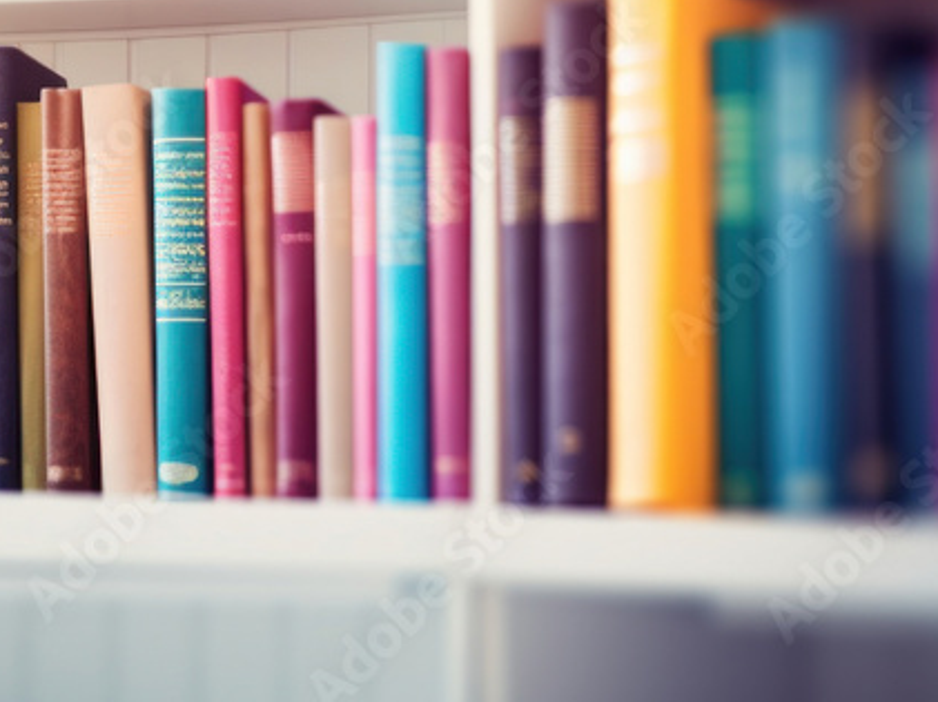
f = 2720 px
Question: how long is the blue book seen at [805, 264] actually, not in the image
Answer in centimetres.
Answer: 22cm.

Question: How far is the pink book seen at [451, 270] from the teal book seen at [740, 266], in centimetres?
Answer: 14cm.

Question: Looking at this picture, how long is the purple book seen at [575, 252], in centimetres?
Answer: 23cm.

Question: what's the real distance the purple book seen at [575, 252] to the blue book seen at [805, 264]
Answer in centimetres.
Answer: 11cm.

